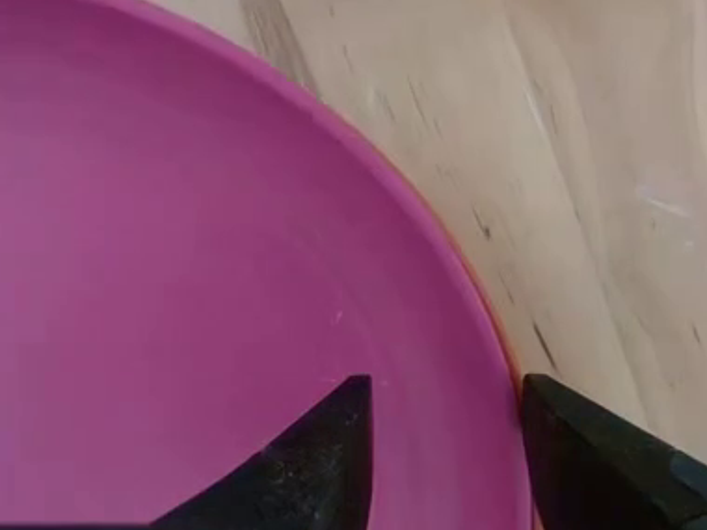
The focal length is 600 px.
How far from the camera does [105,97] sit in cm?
13.4

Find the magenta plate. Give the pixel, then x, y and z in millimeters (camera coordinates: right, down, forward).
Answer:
(88,309), at (-59, 10, 139)

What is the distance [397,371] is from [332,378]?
15 mm

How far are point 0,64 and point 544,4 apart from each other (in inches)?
4.61

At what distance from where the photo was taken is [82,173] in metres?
0.137

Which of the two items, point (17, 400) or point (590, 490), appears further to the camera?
point (17, 400)

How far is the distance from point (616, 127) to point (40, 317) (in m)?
0.136

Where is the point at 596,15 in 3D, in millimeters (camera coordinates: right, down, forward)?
(53, -54, 130)

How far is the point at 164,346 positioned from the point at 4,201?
0.047m

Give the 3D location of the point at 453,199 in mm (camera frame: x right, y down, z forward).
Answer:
(23, -14, 135)

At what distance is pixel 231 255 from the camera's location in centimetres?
13.5

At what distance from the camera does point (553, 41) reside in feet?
0.430

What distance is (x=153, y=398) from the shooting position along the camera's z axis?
13.8 cm

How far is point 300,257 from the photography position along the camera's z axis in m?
0.133

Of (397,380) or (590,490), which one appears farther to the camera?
(397,380)

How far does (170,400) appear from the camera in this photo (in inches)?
5.44

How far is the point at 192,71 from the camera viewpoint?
0.427 ft
